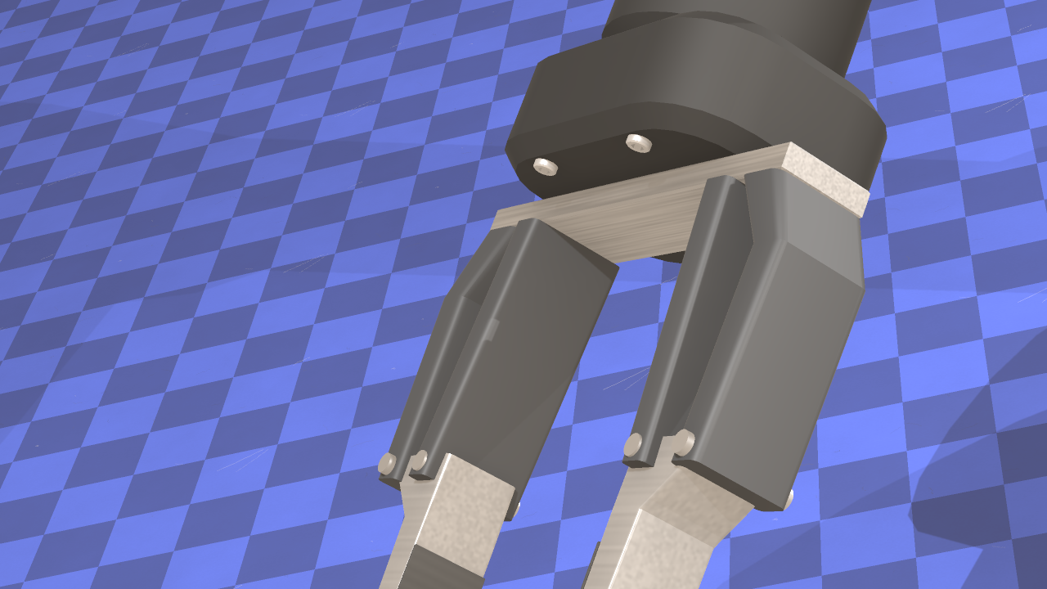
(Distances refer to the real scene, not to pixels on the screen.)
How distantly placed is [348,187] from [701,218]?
0.843m

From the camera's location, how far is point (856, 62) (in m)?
1.253

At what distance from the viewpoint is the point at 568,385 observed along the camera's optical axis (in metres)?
0.532

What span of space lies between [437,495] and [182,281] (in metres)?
0.768

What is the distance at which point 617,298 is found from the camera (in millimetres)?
1117

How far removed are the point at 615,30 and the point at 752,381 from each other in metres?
0.100

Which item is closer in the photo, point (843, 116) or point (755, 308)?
point (755, 308)

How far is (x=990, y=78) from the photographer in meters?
1.195

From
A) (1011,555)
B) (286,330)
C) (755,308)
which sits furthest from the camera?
(286,330)

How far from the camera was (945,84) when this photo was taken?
1.203 m

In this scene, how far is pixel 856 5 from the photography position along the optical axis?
0.511m

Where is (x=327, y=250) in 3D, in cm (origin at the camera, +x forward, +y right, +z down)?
(124.7, -9.7, -2.2)

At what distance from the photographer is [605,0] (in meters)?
1.419

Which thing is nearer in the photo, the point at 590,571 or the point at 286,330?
the point at 590,571

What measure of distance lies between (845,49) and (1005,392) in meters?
0.476

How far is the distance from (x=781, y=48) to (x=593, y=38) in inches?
35.57

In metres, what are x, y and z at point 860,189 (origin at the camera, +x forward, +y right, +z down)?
(0.468, 0.063, -0.019)

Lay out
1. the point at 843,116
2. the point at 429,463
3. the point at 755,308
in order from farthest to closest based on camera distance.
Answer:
the point at 429,463, the point at 843,116, the point at 755,308

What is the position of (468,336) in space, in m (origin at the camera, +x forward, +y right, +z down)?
(0.542, -0.012, 0.009)

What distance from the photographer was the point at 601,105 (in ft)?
1.610

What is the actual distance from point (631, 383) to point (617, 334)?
1.73 inches

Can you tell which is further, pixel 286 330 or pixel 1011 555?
pixel 286 330

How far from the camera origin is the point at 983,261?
105.2 cm
